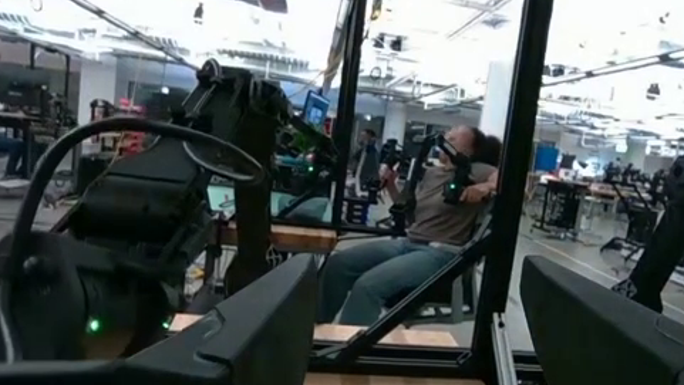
If I'm looking through this camera, how far away is the spot at <529, 263> (feet)? -> 0.3 feet.
Straight-line distance, the spot at <24, 135> to the spot at <204, 343> (feet)? -> 19.9 feet.
Please tell me the depth of the spot at <238, 381> as seen from the camera. (in feet) -> 0.2 feet.
Is the separation between the spot at <390, 10> and the camera under 30 feet? True or false? -> True.
Need to know the nearer one: the spot at <24, 135> or the spot at <204, 343>. -> The spot at <204, 343>.
Length of the straight line joining the spot at <390, 10> and the spot at <427, 2> (feet)? -> 1.4 feet.
How much distance separates the camera from the spot at <310, 29> (feet)? -> 16.7 feet.
Tell me if the spot at <427, 2> is nearer to the camera than 21 feet. True or false? -> True.
